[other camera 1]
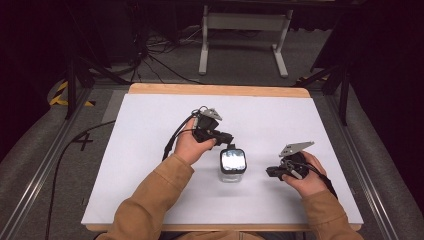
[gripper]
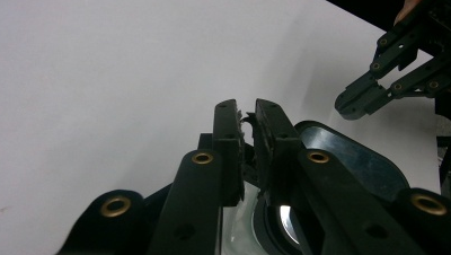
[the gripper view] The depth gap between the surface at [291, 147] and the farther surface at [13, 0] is 161 mm.
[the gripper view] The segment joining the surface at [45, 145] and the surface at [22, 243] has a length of 65 mm.
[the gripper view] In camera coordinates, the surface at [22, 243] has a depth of 148 mm.
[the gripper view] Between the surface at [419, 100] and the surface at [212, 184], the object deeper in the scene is the surface at [419, 100].
